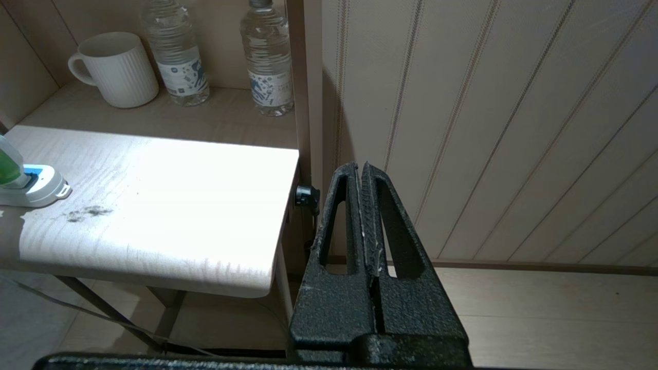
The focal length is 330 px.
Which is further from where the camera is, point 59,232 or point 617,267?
point 617,267

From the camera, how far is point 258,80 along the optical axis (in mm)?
508

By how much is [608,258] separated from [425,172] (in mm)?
694

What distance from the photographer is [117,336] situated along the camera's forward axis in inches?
39.99

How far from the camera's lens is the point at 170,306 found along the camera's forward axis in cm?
106.7

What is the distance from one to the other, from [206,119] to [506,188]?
0.701m

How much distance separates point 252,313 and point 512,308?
0.833 m

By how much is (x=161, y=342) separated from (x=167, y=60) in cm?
85.3

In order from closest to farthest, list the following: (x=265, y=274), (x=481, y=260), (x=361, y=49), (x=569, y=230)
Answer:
(x=265, y=274) → (x=361, y=49) → (x=569, y=230) → (x=481, y=260)

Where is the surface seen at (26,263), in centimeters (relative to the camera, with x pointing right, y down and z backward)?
(-38.1, 9.9, -41.6)

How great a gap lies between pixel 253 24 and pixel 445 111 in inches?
16.15

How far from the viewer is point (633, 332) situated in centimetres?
98.7

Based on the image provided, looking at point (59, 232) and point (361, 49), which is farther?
point (361, 49)

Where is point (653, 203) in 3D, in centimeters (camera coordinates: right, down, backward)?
(79.9, 4.6, -80.0)

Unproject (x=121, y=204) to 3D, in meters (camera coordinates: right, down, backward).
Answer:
(-0.274, 0.025, -0.435)

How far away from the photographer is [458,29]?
1.796 feet

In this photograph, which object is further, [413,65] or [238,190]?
[413,65]

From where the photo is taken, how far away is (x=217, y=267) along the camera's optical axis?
38.3 centimetres

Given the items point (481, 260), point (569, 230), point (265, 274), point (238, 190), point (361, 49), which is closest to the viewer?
point (265, 274)

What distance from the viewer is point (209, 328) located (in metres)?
1.032

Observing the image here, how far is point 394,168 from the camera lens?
80.1 cm

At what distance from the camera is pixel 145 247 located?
39.7 cm

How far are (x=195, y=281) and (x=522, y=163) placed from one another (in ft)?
2.345
